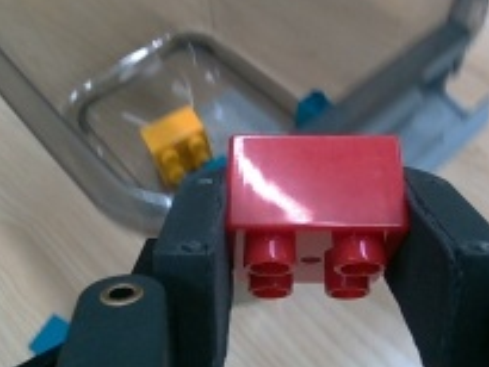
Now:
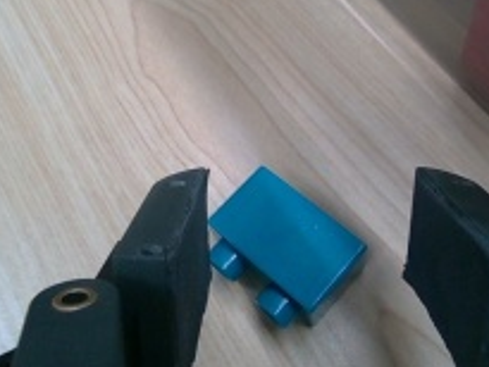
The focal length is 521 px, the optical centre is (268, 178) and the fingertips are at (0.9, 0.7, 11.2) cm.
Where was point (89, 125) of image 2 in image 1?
out of view
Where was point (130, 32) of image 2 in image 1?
out of view
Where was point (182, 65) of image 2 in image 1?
[19, 257]
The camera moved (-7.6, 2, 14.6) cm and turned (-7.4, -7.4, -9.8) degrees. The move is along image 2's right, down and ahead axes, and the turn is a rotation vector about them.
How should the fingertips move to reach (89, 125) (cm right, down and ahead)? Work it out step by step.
In image 1: out of view, so can't triangulate
Estimated depth ≈ 15.2 cm
Right of the camera = (x − centre x) × depth ÷ focal length = (89 − 268) × 15.2 ÷ 521 = -5.2 cm
Down from the camera = (y − centre y) × depth ÷ focal length = (125 − 178) × 15.2 ÷ 521 = -1.5 cm
From the fingertips = (right, down, depth) − fingertips = (-5.2, -1.5, 15.2) − (0.9, 0.7, 11.2) = (-6.1, -2.2, 4.0) cm
Between the fingers? no
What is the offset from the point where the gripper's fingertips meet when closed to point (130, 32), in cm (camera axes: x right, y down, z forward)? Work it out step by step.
In image 1: out of view, so can't triangulate
Estimated depth ≈ 16.8 cm
Right of the camera = (x − centre x) × depth ÷ focal length = (130 − 268) × 16.8 ÷ 521 = -4.4 cm
Down from the camera = (y − centre y) × depth ÷ focal length = (32 − 178) × 16.8 ÷ 521 = -4.7 cm
From the fingertips = (right, down, depth) − fingertips = (-4.4, -4.7, 16.8) − (0.9, 0.7, 11.2) = (-5.3, -5.4, 5.6) cm
Between the fingers? no
